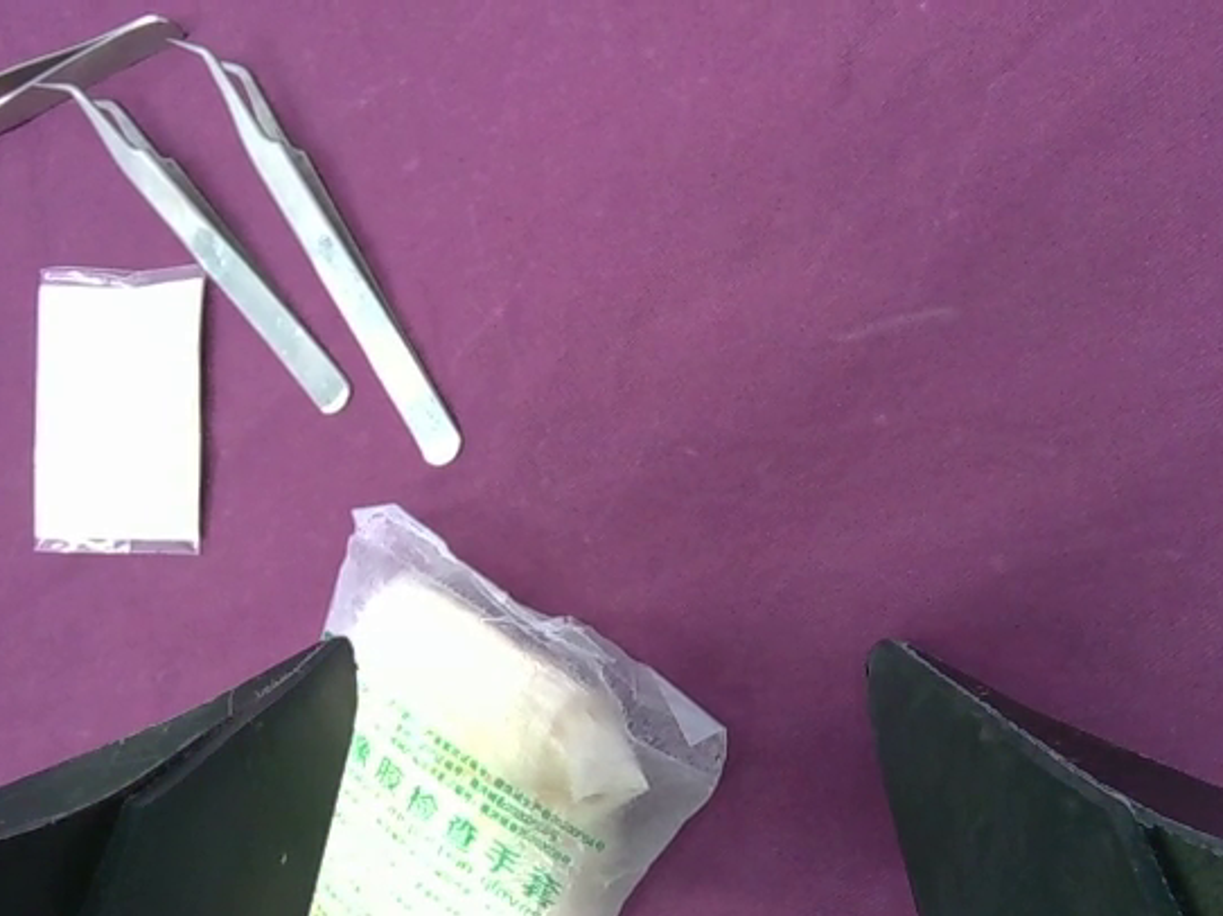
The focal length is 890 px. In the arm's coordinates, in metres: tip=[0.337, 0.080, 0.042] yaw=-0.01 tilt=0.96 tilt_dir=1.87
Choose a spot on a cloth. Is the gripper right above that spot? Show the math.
Cloth: pixel (842, 326)
Going straight down, the gripper lands at: (666, 649)
Offset right in the image ~ 0.034 m
Offset up in the image ~ 0.058 m
Image right, in the arm's axes = (cos(yaw), sin(yaw)) = (cos(-0.01), sin(-0.01)) = (1.000, -0.010)
Image up, in the arm's axes = (-sin(yaw), cos(yaw)) = (0.010, 1.000)
Move = offset right * image right + offset up * image up = 0.034 * (1.000, -0.010) + 0.058 * (0.010, 1.000) = (0.035, 0.058) m
Goal = tip + move = (0.337, 0.080) + (0.035, 0.058) = (0.372, 0.138) m
Distance to move = sqrt(0.035**2 + 0.058**2) = 0.068 m
Lined up (within 0.02 m)? 0.068 >= 0.02, so no
